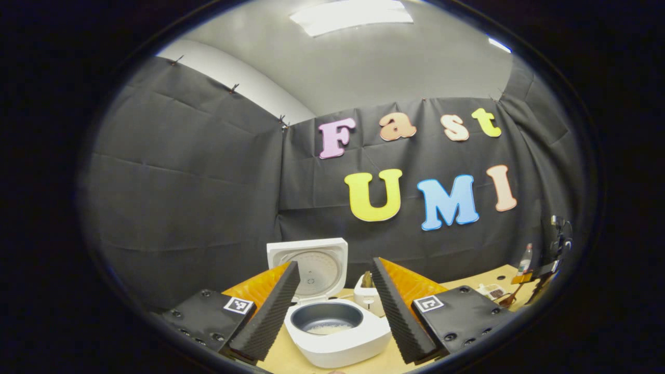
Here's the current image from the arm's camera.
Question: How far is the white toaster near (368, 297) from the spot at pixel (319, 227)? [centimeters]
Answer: 61.9 cm

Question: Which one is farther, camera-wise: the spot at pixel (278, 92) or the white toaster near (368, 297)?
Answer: the spot at pixel (278, 92)

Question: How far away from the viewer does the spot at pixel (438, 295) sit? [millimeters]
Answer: 63 mm

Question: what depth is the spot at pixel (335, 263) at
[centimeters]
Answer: 50.7 cm

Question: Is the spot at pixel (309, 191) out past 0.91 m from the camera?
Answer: yes

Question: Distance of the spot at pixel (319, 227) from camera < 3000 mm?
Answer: yes

